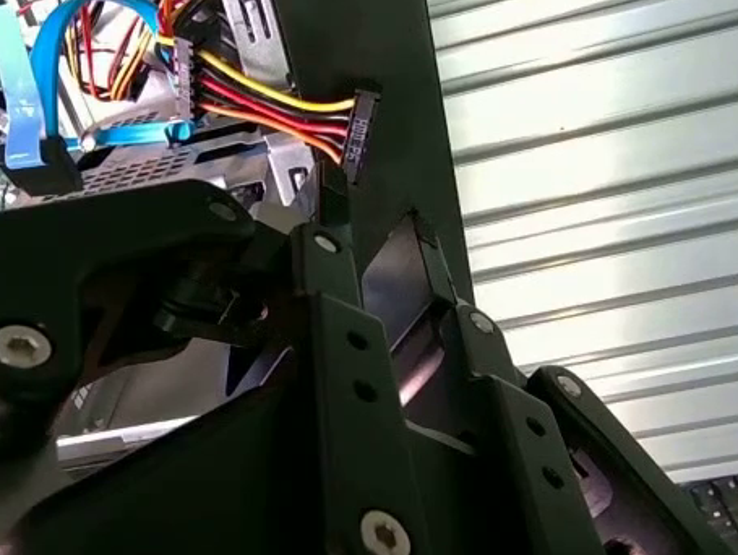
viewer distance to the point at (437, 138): 172 millimeters
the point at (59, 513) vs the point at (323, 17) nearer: the point at (59, 513)
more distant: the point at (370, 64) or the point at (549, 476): the point at (370, 64)
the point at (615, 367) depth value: 443 millimeters
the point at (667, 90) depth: 347 millimeters
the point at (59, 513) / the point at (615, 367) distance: 432 millimeters
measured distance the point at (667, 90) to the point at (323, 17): 258 millimeters
